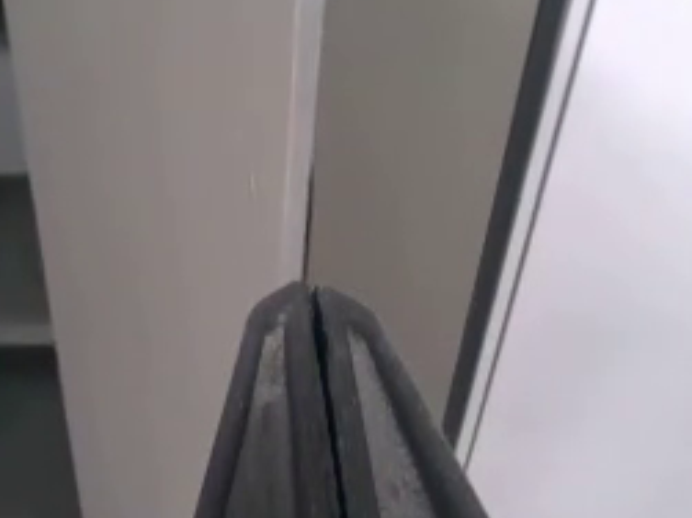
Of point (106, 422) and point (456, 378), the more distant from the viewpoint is point (456, 378).
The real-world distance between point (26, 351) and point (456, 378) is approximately 16 inches.
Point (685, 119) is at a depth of 18 inches.
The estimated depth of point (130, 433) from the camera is 17 inches.
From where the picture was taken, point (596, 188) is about 19 inches away.
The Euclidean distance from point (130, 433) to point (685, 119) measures 12 inches.
